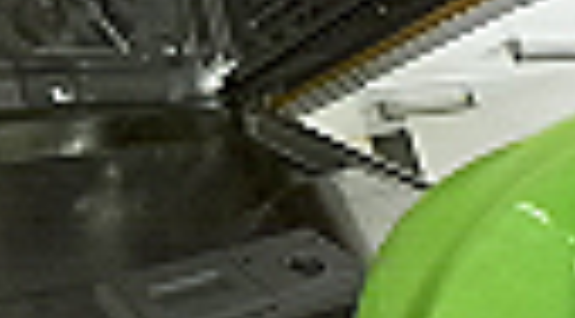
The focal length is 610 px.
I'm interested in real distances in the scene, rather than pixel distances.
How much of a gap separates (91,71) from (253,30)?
0.262 meters

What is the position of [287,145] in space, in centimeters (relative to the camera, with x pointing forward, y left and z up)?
(86.3, 0.1, 2.0)

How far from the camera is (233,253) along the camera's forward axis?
1.607 ft

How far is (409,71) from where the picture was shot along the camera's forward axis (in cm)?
84.4

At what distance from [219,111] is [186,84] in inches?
3.31

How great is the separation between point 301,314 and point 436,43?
0.451 metres

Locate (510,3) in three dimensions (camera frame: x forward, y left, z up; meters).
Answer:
(0.682, -0.242, 0.171)

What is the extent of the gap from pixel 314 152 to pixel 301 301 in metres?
0.410

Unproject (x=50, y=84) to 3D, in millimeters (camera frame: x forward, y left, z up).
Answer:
(862, 344, 108)

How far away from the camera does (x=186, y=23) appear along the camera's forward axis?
102.2 centimetres

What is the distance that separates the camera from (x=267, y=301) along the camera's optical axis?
1.421 ft

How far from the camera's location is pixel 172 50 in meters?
0.997

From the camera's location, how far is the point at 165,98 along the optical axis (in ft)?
3.175

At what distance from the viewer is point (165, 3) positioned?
40.03 inches

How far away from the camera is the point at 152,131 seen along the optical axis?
2.841 ft

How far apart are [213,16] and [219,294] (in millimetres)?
663

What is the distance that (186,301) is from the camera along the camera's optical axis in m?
0.422
